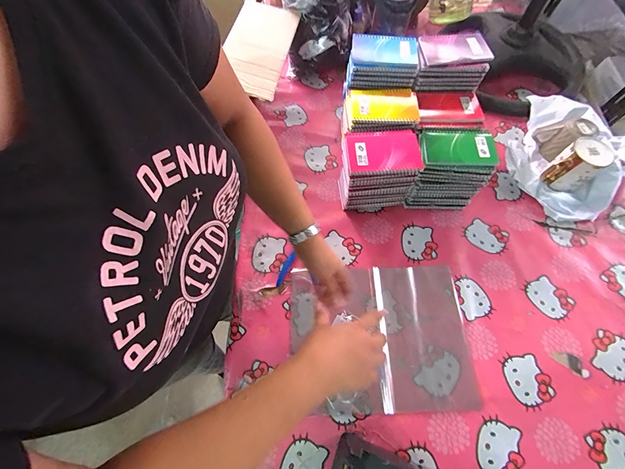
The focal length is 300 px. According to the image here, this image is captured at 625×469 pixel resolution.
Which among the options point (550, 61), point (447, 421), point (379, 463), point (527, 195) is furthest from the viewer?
point (550, 61)

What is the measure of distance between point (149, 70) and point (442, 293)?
1.892ft

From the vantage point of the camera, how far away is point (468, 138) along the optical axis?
0.575 m

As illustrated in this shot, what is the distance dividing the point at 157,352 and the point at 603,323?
735 millimetres

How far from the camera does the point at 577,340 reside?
54.3 centimetres

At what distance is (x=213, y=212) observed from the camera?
27.4 cm

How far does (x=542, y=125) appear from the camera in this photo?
28.32 inches

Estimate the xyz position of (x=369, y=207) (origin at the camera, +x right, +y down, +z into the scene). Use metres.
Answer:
(0.127, -0.061, 0.657)

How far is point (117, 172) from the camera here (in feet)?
0.639

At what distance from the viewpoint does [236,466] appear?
26.6 cm

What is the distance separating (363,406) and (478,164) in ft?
1.570

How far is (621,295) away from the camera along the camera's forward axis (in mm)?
572

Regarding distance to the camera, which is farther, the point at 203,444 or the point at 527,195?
the point at 527,195

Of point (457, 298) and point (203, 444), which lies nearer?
point (203, 444)

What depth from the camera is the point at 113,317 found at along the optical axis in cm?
19.2

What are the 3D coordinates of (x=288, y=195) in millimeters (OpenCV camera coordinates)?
(-36, -59, 446)

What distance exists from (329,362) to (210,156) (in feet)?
0.832

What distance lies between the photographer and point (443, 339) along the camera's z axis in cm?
54.8

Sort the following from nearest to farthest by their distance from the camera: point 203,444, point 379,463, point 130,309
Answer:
point 130,309, point 203,444, point 379,463

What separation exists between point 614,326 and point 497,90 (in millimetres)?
633

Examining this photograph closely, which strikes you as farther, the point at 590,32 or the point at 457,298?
the point at 590,32

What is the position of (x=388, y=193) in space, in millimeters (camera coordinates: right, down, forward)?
(158, -85, 616)

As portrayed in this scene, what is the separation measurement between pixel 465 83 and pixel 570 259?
420 mm
